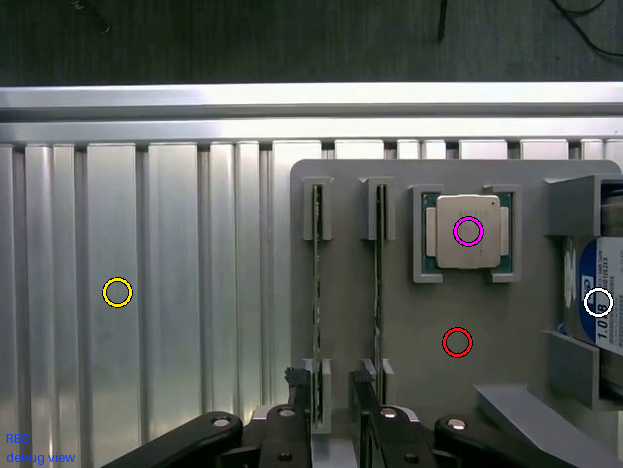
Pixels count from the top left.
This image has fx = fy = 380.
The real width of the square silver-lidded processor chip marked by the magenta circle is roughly 37 mm.
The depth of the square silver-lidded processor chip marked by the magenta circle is 223 mm.
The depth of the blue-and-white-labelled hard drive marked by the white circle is 204 mm.
